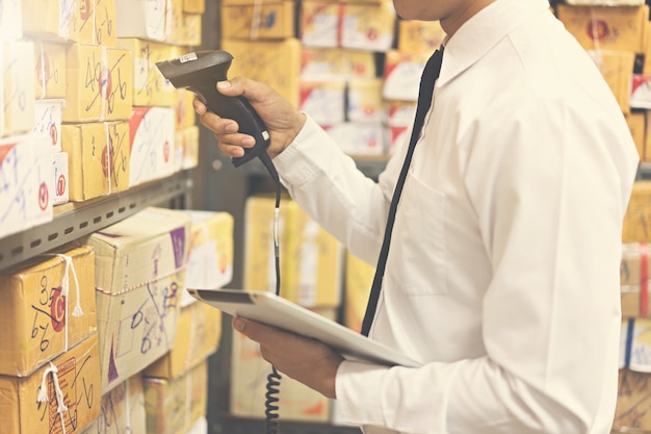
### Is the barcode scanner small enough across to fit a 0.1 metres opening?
yep

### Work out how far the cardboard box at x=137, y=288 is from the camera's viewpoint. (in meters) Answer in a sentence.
The cardboard box at x=137, y=288 has a depth from the camera of 1.57 metres.

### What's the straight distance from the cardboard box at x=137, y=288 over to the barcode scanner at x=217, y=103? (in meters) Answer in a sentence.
The real-world distance between the cardboard box at x=137, y=288 and the barcode scanner at x=217, y=103 is approximately 0.25 metres.

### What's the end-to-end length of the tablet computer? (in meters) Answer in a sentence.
The length of the tablet computer is about 0.25 metres.

